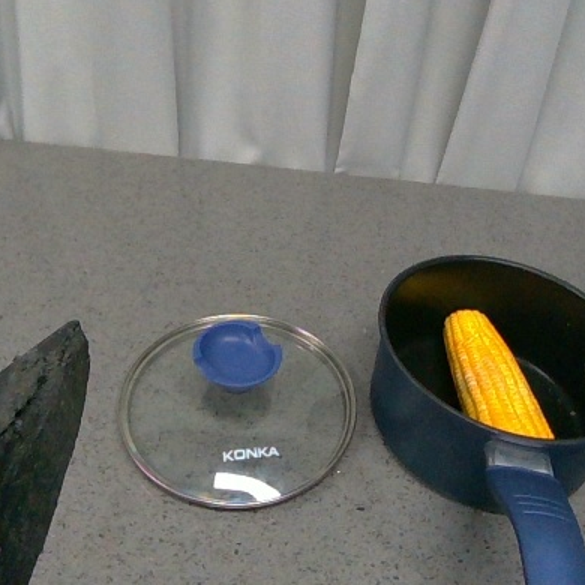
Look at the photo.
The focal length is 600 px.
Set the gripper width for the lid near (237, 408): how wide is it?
around 6.5in

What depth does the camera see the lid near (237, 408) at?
around 16.7in

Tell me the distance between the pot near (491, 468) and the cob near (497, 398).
around 2.7in

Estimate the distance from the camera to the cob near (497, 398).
around 14.7in

